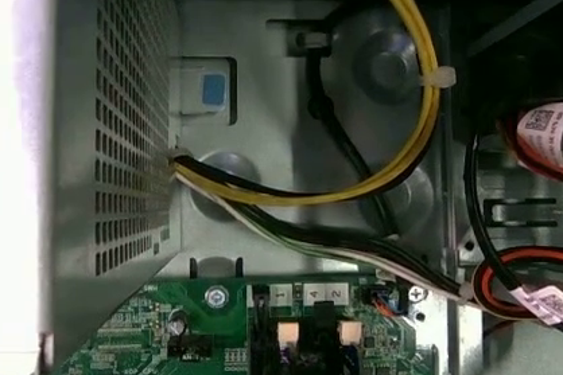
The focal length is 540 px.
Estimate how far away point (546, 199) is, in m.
0.205
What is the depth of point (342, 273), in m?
0.199
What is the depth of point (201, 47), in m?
0.207
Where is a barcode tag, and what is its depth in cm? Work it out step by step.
Pixel: (542, 128)
Opposite edges: (540, 155), (546, 104)
Apparent span = √((546 − 540)² + (155 − 104)²) = 51 px
Real span ≈ 1.4 cm
Distance from the camera = focal length × real span / apparent span = 540 × 1.4 / 51 = 14.8 cm
